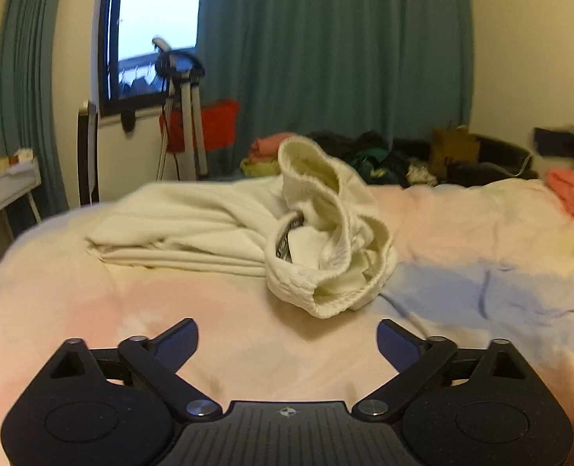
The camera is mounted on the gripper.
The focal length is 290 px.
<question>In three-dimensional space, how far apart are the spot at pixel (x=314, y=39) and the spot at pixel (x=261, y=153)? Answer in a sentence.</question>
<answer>The distance of the spot at pixel (x=314, y=39) from the spot at pixel (x=261, y=153) is about 0.78 meters.</answer>
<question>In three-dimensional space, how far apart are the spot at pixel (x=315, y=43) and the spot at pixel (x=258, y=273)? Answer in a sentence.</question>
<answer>The distance of the spot at pixel (x=315, y=43) from the spot at pixel (x=258, y=273) is about 1.55 meters.</answer>
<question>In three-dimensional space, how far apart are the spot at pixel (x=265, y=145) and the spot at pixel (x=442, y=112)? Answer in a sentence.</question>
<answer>The distance of the spot at pixel (x=265, y=145) from the spot at pixel (x=442, y=112) is about 1.28 meters.</answer>
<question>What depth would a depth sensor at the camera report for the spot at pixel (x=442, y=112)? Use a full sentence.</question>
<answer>The distance from the camera to the spot at pixel (x=442, y=112) comes out to 1.69 meters.</answer>
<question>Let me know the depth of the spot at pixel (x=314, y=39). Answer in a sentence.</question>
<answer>The spot at pixel (x=314, y=39) is at a depth of 1.40 meters.</answer>
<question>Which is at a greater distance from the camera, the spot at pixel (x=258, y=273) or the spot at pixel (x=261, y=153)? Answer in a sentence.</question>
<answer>Comparing the spot at pixel (x=261, y=153) and the spot at pixel (x=258, y=273), the more distant object is the spot at pixel (x=261, y=153).</answer>
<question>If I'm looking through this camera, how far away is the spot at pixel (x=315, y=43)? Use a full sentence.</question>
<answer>The distance from the camera to the spot at pixel (x=315, y=43) comes out to 1.42 meters.</answer>
